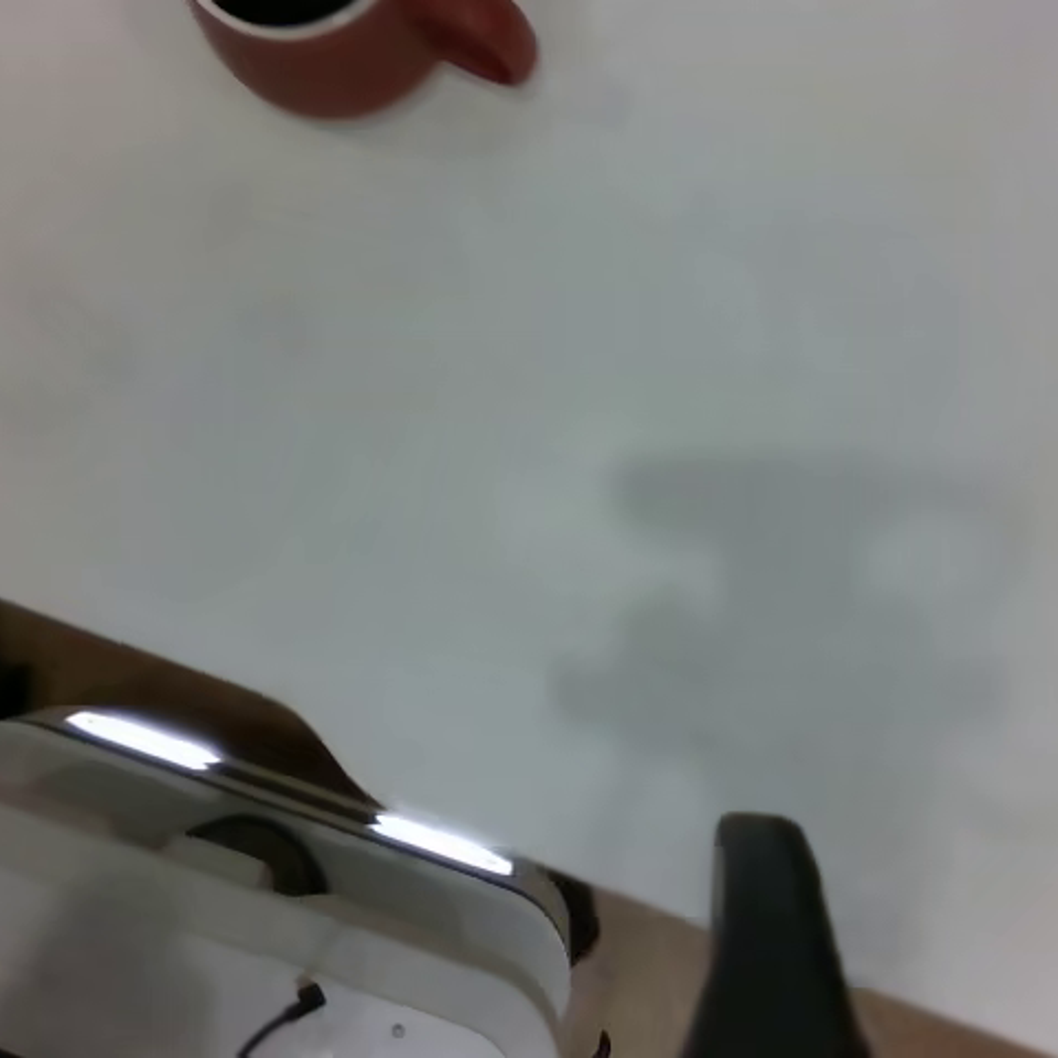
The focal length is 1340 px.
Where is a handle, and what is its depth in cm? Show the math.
Position in the image: (483, 38)
Endpoints: (430, 42), (536, 42)
Size in the image = 536 - 430 = 106 px
True size ≈ 3.8 cm
Distance = focal length * true size / size in the image = 1340 * 3.8 / 106 = 48.0 cm
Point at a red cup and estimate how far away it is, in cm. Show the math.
Position in the image: (316, 56)
Endpoints: (223, 59), (534, 59)
Size in the image = 534 - 223 = 311 px
True size ≈ 11.1 cm
Distance = focal length * true size / size in the image = 1340 * 11.1 / 311 = 47.8 cm
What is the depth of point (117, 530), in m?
0.533
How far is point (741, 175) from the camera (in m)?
0.515
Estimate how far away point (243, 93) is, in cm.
52.5
